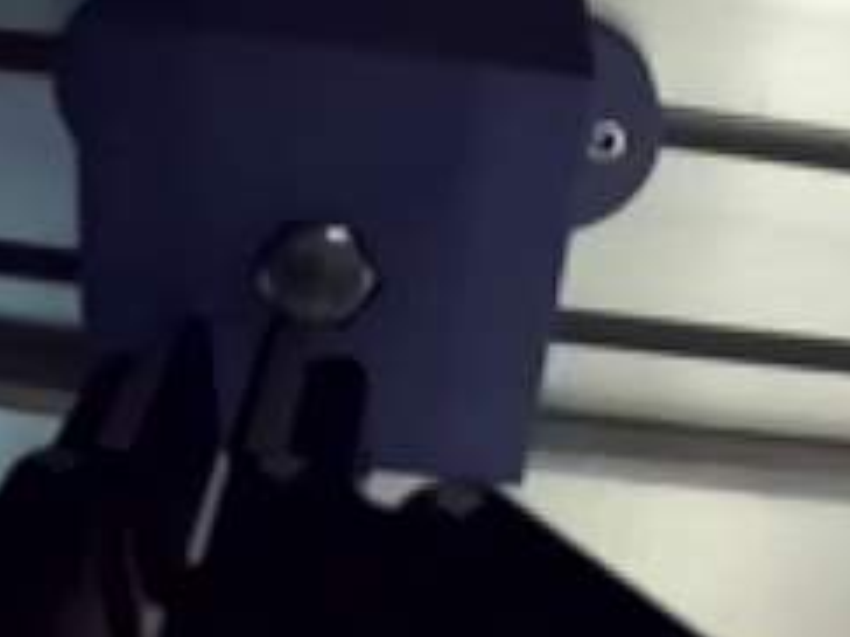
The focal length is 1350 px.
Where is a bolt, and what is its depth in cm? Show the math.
Position in the image: (316, 281)
Edges: (278, 236), (354, 312)
Apparent size = sqrt((354 - 278)**2 + (312 - 236)**2) = 107 px
Real size ~ 1.7 cm
Depth = focal length * real size / apparent size = 1350 * 1.7 / 107 = 21.4 cm
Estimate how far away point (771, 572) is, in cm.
31.2
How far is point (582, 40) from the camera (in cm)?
19.6
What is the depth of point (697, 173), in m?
0.271
